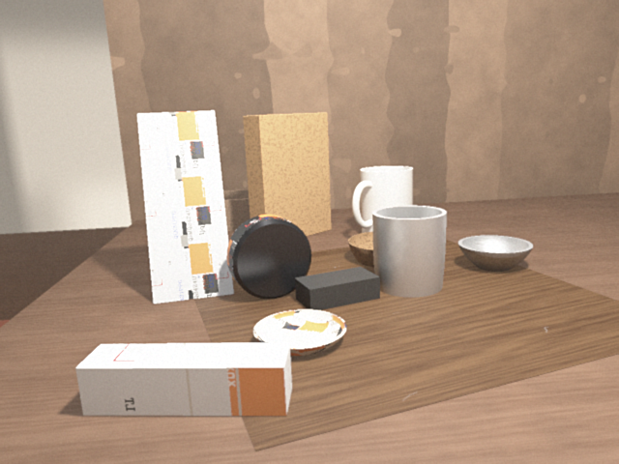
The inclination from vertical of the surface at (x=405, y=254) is 1 deg.
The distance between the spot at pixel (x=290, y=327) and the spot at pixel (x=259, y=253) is 0.09 m.
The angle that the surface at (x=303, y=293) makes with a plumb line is 0 deg.
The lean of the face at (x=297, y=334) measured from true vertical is 90 deg.
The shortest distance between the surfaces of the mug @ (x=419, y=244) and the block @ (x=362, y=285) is 0.01 m.
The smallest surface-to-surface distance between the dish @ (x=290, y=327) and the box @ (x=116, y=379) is 0.04 m.
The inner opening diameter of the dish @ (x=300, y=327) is 0.08 m.
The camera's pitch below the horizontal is 13 deg.
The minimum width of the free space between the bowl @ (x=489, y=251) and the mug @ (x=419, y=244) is 0.02 m.
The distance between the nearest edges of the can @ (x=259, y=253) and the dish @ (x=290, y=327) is 0.06 m.
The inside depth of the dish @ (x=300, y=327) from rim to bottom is 0.01 m.
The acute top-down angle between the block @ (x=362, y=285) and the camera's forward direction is 68 deg.
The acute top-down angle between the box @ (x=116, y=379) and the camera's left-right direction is 4 deg.
